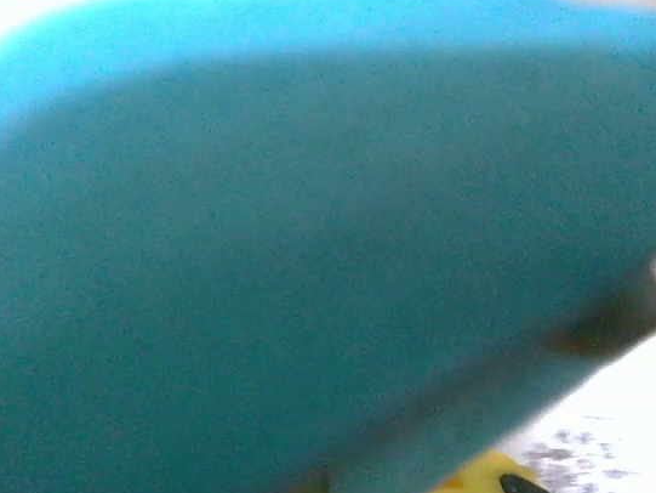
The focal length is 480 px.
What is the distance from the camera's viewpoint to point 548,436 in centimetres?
44.7

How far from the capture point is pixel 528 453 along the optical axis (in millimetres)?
449

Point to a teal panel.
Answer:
(304, 191)

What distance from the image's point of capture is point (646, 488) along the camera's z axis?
1.337 ft

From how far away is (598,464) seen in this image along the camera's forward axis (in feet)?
1.40
